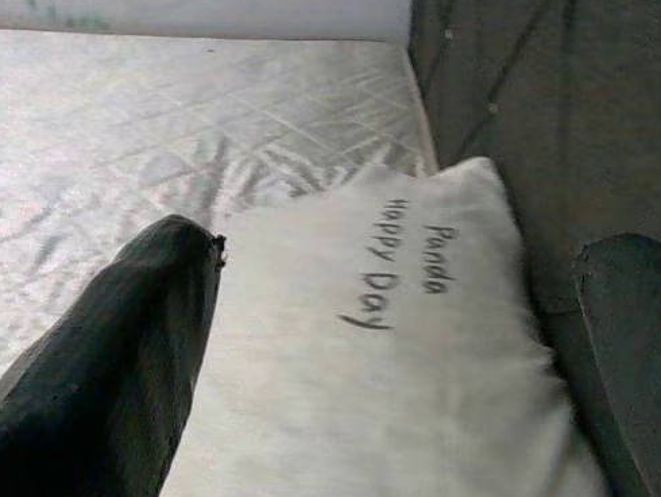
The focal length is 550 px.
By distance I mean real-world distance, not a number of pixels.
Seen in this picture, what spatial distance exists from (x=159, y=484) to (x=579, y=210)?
34.9 cm

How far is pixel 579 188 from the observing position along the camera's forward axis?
1.199 ft

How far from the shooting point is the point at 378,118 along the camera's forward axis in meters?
0.93

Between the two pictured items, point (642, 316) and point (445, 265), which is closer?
point (642, 316)

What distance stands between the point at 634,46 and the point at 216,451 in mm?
323

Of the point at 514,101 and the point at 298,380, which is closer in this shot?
the point at 298,380

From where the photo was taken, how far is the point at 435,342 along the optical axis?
344mm

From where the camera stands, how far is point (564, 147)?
1.278ft

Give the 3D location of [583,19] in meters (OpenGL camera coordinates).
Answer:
(0.171, 0.154, -0.360)

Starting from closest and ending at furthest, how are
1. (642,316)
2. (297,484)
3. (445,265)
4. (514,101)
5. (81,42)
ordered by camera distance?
(642,316)
(297,484)
(445,265)
(514,101)
(81,42)

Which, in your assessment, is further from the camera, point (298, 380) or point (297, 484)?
point (298, 380)

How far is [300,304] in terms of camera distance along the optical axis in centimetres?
37.8

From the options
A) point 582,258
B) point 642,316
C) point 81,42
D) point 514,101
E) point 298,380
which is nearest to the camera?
point 642,316

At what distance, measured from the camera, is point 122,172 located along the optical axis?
2.631 feet

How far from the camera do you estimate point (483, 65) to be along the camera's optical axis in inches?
23.26

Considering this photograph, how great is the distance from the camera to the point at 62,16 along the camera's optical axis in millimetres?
1233

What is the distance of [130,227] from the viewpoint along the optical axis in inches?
27.76

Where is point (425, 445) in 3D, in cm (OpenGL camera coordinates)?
(5.0, -10.3, -29.2)

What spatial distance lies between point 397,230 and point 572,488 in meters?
0.22

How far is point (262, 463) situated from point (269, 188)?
520 mm

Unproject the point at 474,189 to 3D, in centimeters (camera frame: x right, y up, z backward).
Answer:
(12.9, 5.2, -48.9)

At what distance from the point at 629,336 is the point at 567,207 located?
0.33 meters

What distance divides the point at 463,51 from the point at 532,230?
1.075ft
